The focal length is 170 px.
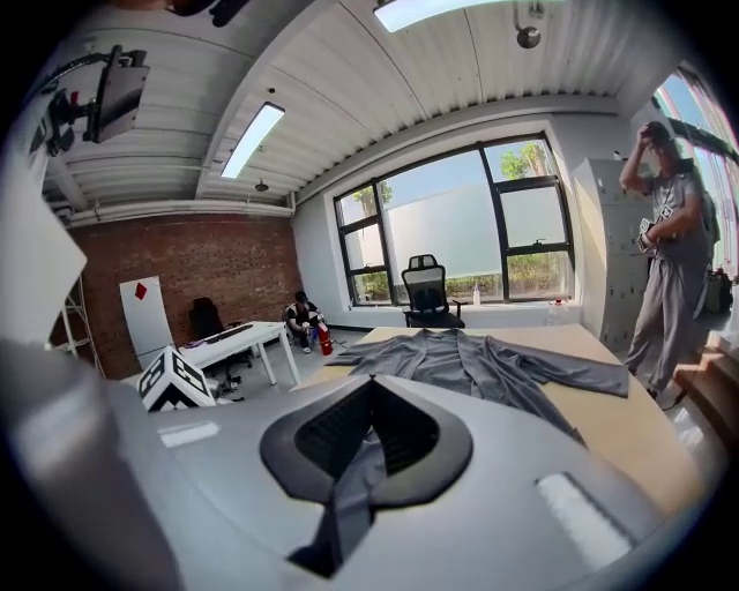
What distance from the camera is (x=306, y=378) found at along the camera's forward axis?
1.747 meters

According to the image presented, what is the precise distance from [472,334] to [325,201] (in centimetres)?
307.8

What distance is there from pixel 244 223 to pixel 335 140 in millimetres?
2120

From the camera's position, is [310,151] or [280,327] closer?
[280,327]

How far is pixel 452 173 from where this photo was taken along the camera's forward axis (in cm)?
198.4

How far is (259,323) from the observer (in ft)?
4.827

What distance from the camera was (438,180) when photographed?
6.917 ft

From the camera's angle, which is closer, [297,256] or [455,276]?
[455,276]

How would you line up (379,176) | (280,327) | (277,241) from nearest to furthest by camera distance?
(280,327) < (379,176) < (277,241)

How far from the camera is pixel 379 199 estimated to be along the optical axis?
2.573 m

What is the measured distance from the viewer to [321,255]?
309.9 cm

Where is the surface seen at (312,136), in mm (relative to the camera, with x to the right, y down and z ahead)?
(-774, -1897, 1639)

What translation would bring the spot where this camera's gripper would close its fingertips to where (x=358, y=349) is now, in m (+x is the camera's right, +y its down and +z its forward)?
(-0.066, 0.195, 0.615)

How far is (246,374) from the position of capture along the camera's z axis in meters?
1.846

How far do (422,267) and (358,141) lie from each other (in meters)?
1.915

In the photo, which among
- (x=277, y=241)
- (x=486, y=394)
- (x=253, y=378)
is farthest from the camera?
(x=277, y=241)

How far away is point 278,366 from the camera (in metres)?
2.044

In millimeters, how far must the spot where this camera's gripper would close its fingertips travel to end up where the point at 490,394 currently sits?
405

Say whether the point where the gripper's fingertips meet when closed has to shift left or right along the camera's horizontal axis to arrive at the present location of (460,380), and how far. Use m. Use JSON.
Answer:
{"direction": "right", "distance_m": 0.235}

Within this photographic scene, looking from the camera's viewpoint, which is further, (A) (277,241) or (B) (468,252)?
(A) (277,241)

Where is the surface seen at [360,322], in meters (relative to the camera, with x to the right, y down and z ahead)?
(-0.250, 0.536, 2.934)

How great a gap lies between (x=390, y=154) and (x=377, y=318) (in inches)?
95.91

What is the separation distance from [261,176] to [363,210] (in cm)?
175.4

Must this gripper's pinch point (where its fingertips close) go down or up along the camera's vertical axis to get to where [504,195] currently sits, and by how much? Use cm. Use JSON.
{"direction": "up", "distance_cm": 123.9}

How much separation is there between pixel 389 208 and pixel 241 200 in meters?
2.690

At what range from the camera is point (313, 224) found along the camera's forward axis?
10.004ft

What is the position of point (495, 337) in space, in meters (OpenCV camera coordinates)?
(0.464, 0.179, 0.580)
